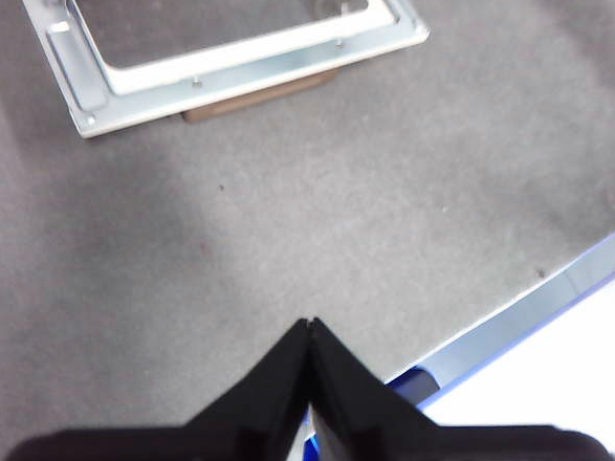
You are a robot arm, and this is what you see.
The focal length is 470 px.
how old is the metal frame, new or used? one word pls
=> Unknown
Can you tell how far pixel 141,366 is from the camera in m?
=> 0.305
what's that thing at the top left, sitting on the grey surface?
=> a silver metal frame with a white inner edge
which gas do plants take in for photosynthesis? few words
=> carbon dioxide
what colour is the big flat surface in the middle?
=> The flat surface is grey.
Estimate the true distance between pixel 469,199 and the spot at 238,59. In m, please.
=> 0.223
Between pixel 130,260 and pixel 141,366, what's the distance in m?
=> 0.072
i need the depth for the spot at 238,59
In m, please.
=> 0.353
